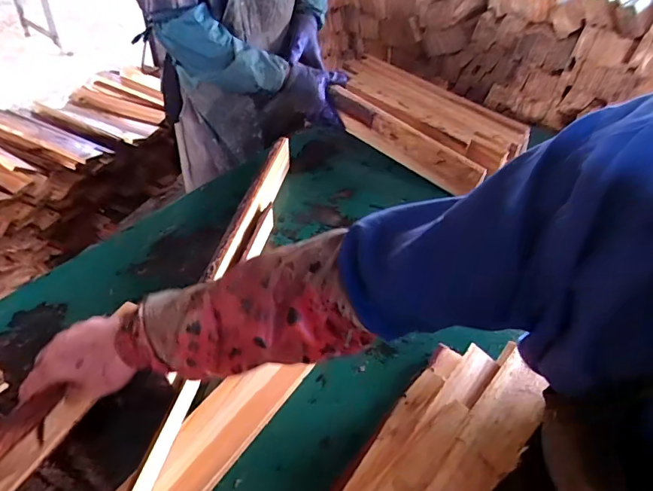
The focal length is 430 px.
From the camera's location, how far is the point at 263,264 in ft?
1.382

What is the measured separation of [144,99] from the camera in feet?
6.204

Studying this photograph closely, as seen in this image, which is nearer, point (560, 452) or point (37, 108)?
point (560, 452)

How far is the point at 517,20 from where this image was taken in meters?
1.131

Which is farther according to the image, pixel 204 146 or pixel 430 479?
pixel 204 146

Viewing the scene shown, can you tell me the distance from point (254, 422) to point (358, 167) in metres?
0.614

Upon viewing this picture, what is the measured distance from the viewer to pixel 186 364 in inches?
17.52

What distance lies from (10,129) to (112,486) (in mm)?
1480

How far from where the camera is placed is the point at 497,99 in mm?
1248

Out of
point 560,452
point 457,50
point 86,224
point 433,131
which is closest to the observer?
point 560,452

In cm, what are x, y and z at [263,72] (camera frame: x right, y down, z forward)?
(-13.0, -35.6, 89.4)

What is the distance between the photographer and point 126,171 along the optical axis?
5.660 ft

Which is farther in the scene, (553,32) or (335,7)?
(335,7)

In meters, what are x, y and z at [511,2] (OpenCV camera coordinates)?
(0.490, -0.644, 1.151)

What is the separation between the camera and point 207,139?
1.123 m

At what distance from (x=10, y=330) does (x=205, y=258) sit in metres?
0.294

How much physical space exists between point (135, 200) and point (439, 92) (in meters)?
1.356

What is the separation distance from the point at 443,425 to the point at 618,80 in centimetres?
98.0

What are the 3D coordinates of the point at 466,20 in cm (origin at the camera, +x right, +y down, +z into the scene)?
(40.0, -64.4, 124.4)

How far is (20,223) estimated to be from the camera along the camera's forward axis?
1355mm

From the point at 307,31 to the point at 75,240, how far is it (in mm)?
1165

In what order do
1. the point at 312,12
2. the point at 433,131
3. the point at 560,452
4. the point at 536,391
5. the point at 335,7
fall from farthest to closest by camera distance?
1. the point at 335,7
2. the point at 312,12
3. the point at 433,131
4. the point at 536,391
5. the point at 560,452

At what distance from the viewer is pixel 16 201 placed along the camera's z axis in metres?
1.342
